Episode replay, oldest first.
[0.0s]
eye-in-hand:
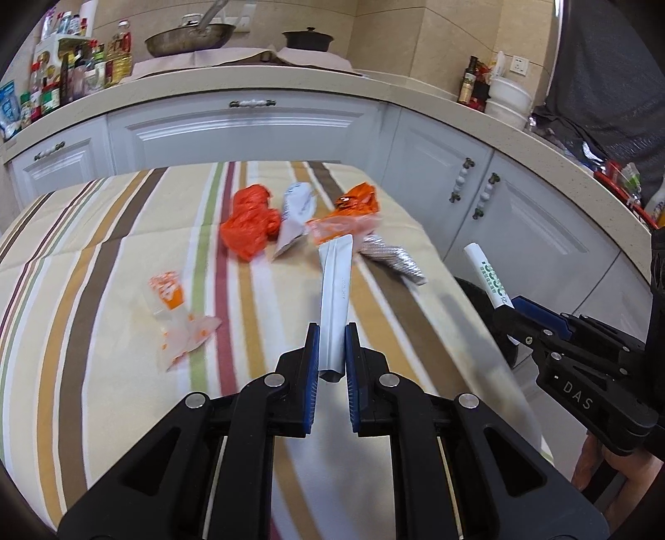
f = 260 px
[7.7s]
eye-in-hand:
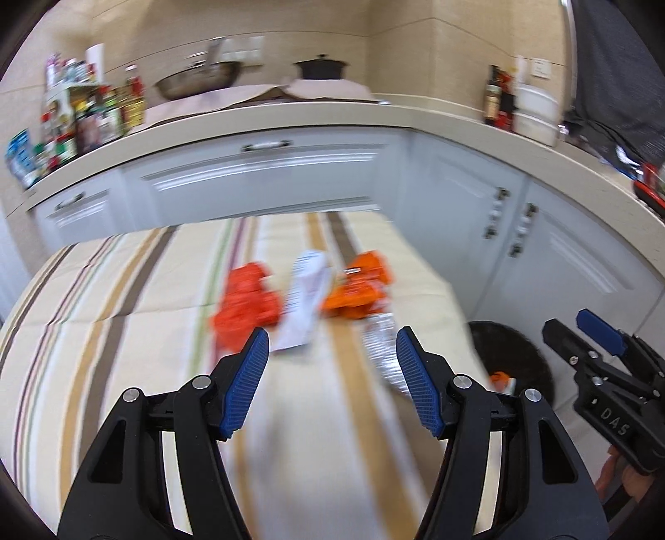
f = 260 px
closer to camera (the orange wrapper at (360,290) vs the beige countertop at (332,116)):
The orange wrapper.
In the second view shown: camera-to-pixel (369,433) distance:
0.15 meters.
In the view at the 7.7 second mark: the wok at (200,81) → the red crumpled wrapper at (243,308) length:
0.73 meters.
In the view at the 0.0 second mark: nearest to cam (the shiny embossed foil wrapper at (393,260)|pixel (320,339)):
Pixel (320,339).
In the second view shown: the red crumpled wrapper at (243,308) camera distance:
0.20 meters.
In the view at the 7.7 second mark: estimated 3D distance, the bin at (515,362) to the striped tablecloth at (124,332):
0.67 meters.
